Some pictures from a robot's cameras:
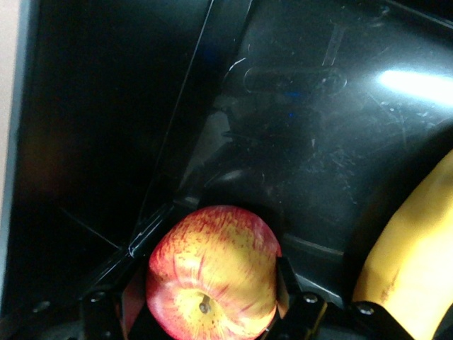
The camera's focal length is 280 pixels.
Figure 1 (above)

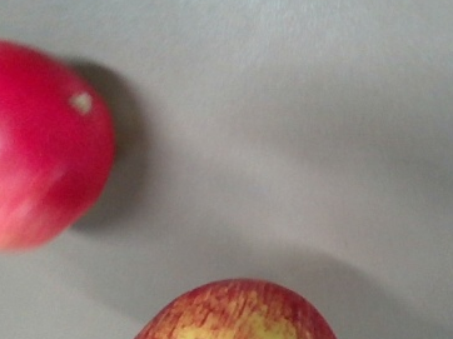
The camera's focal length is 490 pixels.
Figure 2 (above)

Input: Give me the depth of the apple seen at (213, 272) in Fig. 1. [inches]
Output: 5.0 inches
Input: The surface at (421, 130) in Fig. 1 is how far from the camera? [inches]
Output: 5.6 inches
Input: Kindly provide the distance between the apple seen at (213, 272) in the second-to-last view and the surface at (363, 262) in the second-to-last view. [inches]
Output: 4.0 inches
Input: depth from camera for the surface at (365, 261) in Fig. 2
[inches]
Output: 8.1 inches
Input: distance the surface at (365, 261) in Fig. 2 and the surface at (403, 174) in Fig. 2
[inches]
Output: 1.6 inches
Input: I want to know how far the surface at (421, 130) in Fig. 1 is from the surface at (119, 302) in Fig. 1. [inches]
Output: 6.5 inches
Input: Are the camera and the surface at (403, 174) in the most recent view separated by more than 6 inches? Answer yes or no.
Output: Yes
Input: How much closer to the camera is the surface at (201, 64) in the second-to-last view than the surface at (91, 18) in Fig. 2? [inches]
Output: 2.3 inches
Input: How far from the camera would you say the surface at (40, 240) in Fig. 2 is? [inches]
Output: 7.4 inches
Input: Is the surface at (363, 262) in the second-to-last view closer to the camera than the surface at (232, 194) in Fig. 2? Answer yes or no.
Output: Yes
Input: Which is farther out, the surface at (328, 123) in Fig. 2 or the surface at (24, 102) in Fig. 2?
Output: The surface at (328, 123) in Fig. 2
